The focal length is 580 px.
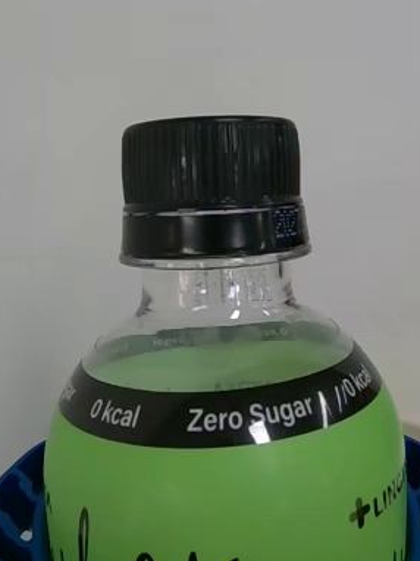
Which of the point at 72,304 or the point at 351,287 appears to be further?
the point at 351,287

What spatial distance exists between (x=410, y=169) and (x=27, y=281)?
0.882 ft

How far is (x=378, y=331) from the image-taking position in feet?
1.504

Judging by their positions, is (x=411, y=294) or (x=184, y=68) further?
(x=411, y=294)

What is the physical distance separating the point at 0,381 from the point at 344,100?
0.251m

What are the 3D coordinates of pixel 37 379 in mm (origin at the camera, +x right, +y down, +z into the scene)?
(-91, 52, 314)

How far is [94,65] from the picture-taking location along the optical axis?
0.265 m

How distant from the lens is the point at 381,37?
0.339m

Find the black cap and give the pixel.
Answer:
(213, 190)

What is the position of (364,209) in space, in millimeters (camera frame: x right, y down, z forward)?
(107, -49, 391)

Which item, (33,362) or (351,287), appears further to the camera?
(351,287)

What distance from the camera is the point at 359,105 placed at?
1.148 feet

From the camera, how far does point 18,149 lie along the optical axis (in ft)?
0.847

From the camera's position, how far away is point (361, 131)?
1.179 feet

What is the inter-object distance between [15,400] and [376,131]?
0.886 ft

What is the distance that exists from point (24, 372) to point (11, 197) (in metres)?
0.096

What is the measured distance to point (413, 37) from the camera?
1.154 ft

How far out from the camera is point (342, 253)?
0.399 metres
